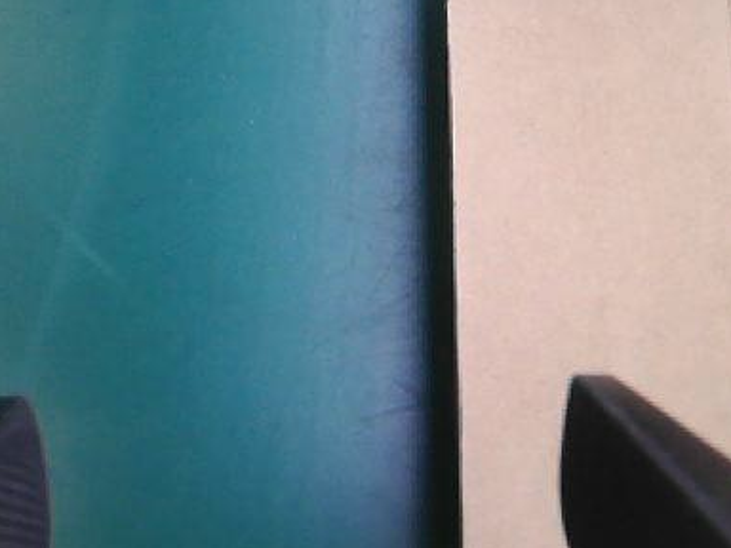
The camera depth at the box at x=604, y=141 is 291 mm.
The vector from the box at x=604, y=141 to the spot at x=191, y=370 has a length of 141 mm.
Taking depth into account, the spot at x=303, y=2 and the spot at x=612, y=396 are 216 mm apart.
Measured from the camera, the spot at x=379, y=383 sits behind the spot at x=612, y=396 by 156 mm.
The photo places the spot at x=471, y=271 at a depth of 263 mm.
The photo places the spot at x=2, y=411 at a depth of 109 mm.
